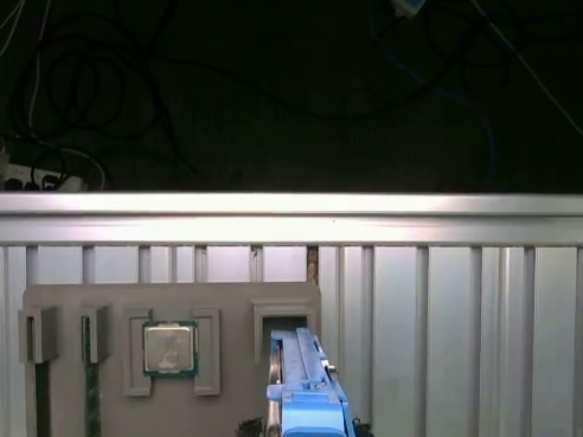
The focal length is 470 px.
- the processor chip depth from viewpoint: 31.2 cm
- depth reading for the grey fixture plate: 32.5 cm
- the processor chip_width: 3.6 cm
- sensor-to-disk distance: 16.1 cm
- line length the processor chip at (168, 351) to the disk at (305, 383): 17.2 cm
